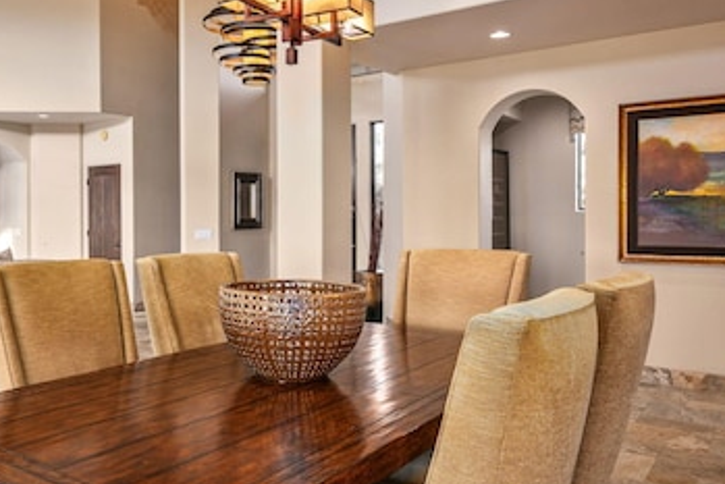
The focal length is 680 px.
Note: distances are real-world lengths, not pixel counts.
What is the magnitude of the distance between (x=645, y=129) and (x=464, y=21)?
5.22 feet

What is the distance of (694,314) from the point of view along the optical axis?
500 cm

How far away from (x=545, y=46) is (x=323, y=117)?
2.01 meters

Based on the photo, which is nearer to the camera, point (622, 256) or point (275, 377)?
point (275, 377)

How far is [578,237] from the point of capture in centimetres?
787

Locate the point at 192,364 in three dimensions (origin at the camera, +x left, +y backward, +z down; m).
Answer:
(0.54, -2.11, 0.39)

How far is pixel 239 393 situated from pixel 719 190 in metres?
4.14

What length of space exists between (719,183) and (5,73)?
280 inches

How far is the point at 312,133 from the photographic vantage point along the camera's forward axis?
4.24 m

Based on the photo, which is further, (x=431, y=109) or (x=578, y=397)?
(x=431, y=109)

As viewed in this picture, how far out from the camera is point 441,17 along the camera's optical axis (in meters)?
4.23

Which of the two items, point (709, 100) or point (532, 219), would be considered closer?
point (709, 100)

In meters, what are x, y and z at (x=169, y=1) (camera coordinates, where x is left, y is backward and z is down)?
(2.58, -8.59, -3.22)

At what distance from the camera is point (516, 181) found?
26.8 feet

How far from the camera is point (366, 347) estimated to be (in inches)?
96.3

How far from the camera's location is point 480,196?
581cm

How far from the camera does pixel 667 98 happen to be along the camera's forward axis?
498cm

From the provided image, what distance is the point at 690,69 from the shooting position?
4.92 meters

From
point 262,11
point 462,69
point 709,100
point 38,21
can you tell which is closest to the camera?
point 262,11

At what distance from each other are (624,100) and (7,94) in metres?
6.43

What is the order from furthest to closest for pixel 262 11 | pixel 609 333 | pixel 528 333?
pixel 262 11
pixel 609 333
pixel 528 333

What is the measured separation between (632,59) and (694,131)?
2.14 feet

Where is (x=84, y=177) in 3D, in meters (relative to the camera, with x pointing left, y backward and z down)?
(3.73, -8.59, -0.85)
